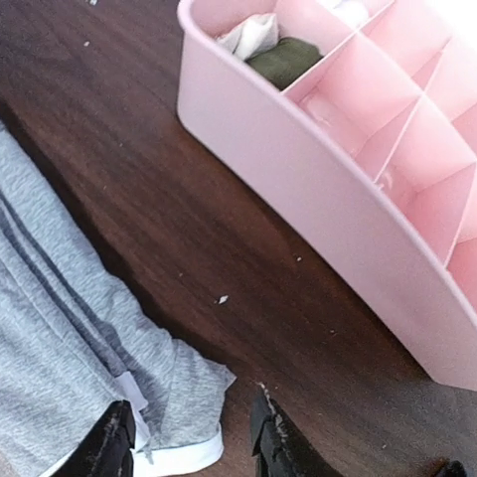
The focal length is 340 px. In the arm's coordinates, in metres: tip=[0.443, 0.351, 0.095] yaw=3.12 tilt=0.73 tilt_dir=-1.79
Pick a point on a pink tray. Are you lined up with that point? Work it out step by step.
Pink tray: at (293, 169)
Going straight down, the gripper lands at: (171, 388)
Offset right in the image ≈ 0.053 m
Offset up in the image ≈ 0.099 m
Image right, in the arm's axes = (cos(yaw), sin(yaw)) = (cos(3.12), sin(3.12)) = (-1.000, 0.022)
Image up, in the arm's axes = (-sin(yaw), cos(yaw)) = (-0.022, -1.000)
Move = offset right × image right + offset up × image up = 0.053 × (-1.000, 0.022) + 0.099 × (-0.022, -1.000) = (-0.055, -0.098) m
Goal = tip + move = (0.443, 0.351) + (-0.055, -0.098) = (0.388, 0.253) m
Distance to move = √((-0.055)² + (-0.098)²) = 0.112 m
Lined up (within 0.02 m)? 0.112 ≥ 0.02, so no
